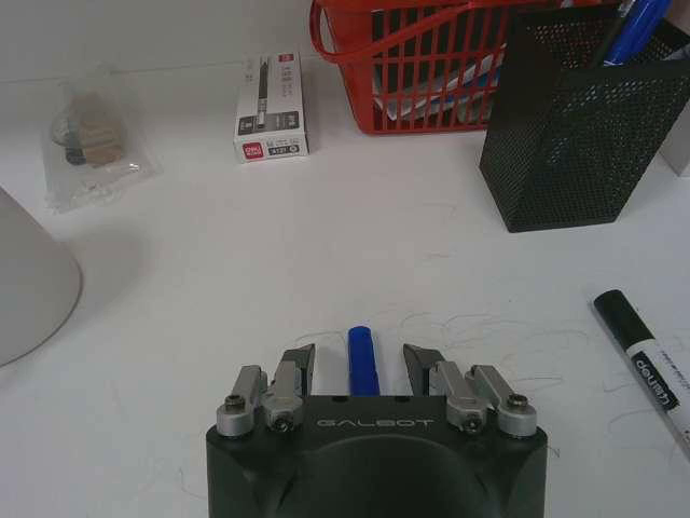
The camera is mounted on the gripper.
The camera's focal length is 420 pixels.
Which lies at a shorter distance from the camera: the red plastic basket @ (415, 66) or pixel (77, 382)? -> Pixel (77, 382)
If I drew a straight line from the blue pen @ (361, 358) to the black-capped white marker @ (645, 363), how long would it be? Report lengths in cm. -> 14.0cm
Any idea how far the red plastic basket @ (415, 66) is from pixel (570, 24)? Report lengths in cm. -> 9.8cm
